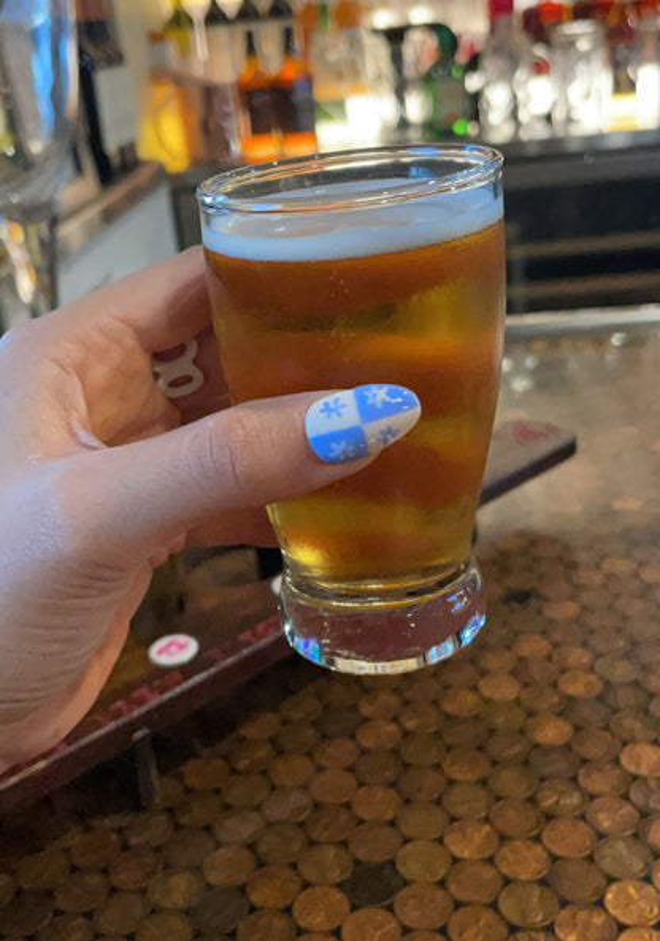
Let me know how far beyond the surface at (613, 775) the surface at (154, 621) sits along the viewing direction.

0.17m

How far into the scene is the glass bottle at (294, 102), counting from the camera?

2.89m

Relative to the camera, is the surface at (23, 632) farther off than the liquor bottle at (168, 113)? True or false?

False

